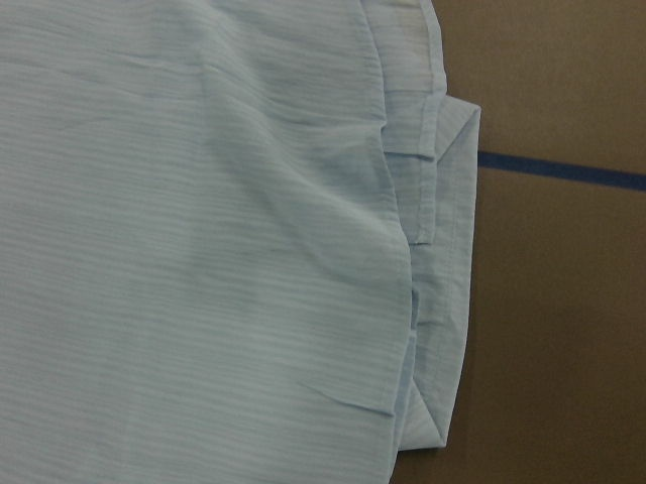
depth at point (217, 330) ... 28.6 cm
point (602, 123) depth (from camera) ... 27.9 cm
point (629, 294) distance from viewpoint ... 26.3 cm
further back: point (64, 149) or point (248, 427) ... point (64, 149)
point (9, 69) depth from viewpoint ... 33.1 cm
point (307, 161) distance from lens ... 29.5 cm
